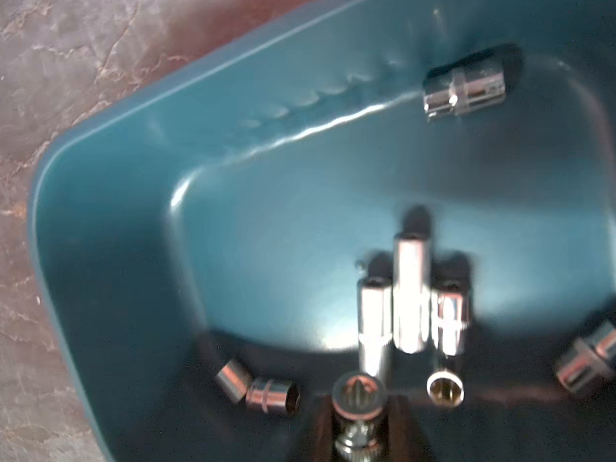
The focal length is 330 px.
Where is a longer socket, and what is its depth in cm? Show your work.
Location: (411, 247)
Opposite edges: (411, 233), (411, 353)
Size in pixels = 353 - 233 = 120 px
Physical size ≈ 5.1 cm
Distance from the camera = focal length × physical size / size in pixels = 330 × 5.1 / 120 = 14.0 cm
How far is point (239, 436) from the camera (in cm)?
17.9
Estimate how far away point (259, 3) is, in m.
0.158
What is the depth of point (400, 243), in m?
0.142
